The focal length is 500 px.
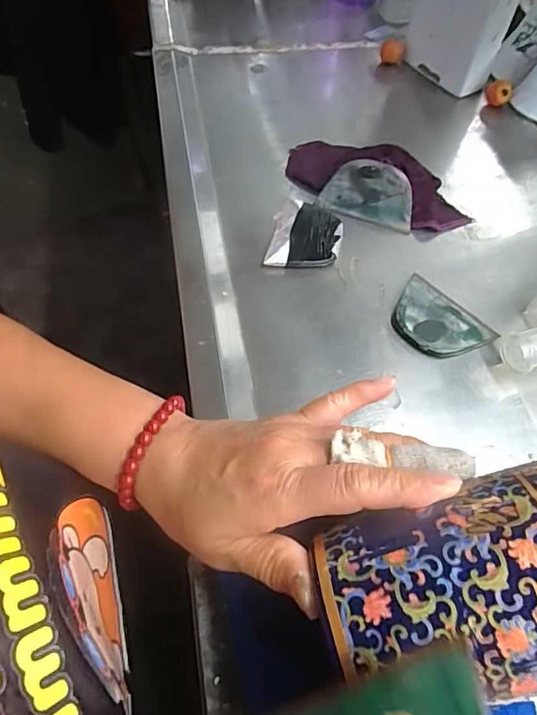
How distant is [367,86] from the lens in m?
0.613

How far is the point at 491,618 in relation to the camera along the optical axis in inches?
7.05

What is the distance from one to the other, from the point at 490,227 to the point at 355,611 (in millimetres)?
392

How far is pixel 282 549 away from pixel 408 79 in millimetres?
601

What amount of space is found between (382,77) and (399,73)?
21 mm

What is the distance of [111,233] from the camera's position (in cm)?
120.8

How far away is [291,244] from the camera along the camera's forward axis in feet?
1.408

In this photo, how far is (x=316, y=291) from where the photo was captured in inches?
16.26

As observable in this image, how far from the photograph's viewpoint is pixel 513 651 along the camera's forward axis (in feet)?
0.583

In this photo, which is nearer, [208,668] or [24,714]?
[24,714]

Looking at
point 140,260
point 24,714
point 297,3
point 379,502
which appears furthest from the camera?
point 140,260

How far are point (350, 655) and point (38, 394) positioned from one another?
0.199m

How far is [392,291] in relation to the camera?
41.1 centimetres

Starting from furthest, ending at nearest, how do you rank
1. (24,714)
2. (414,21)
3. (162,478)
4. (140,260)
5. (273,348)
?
1. (140,260)
2. (414,21)
3. (273,348)
4. (162,478)
5. (24,714)

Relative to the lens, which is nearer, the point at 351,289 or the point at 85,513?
the point at 85,513

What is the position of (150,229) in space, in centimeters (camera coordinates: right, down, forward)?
(-27.9, -30.6, 118.5)

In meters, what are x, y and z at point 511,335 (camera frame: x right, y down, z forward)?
(0.178, -0.016, 0.358)

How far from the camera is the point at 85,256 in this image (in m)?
1.171

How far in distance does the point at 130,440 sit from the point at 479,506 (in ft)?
0.560

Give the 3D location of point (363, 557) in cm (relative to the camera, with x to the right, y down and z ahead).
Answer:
(3.9, 8.1, 20.2)

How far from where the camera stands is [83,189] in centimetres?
141.3

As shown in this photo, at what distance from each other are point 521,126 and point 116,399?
1.801 feet
